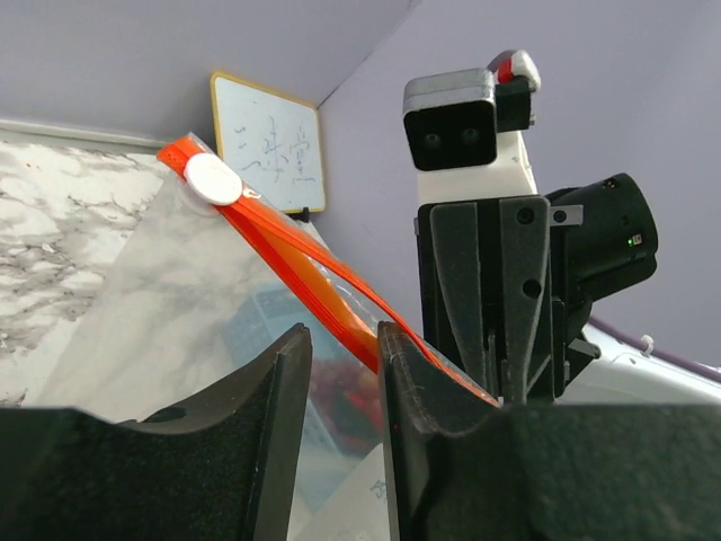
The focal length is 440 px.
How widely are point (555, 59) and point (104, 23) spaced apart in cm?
63.8

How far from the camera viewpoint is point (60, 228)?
0.473 metres

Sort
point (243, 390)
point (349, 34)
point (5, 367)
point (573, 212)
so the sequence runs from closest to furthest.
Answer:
point (243, 390) < point (573, 212) < point (5, 367) < point (349, 34)

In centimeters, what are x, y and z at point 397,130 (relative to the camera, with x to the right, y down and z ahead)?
(6.2, -28.1, 84.9)

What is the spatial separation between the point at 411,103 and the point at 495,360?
4.68 inches

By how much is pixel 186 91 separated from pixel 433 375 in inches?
26.81

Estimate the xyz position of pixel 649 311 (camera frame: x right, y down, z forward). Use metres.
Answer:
(0.456, 0.056, 0.701)

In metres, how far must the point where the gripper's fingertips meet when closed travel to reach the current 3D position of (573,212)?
0.134

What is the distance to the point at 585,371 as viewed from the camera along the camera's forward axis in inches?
12.73

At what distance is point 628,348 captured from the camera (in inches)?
13.29

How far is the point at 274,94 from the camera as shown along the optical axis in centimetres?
77.3

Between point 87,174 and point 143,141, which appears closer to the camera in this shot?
point 87,174

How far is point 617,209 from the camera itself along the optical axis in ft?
0.903

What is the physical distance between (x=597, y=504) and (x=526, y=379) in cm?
15.3

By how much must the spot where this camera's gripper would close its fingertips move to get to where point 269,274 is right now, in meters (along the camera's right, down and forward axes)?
(-0.143, -0.022, 0.553)

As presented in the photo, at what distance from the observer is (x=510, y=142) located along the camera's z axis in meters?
0.217

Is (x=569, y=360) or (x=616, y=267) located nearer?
(x=616, y=267)

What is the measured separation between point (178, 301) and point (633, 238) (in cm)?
47.8

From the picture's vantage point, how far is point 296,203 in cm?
82.9

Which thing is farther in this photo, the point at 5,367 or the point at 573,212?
the point at 5,367

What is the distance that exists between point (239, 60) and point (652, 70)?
614 mm

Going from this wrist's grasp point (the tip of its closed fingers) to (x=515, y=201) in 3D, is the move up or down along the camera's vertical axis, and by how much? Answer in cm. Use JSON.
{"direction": "up", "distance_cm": 5.2}

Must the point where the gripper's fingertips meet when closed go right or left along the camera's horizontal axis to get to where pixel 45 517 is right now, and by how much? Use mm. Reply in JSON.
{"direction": "left", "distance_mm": 16}

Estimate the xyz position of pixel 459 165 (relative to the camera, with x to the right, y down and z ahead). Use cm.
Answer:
(4.8, -5.6, 22.4)

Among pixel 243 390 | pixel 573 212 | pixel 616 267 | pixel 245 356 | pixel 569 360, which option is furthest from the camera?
pixel 245 356

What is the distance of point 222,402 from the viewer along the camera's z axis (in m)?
0.080

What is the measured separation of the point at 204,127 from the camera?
737mm
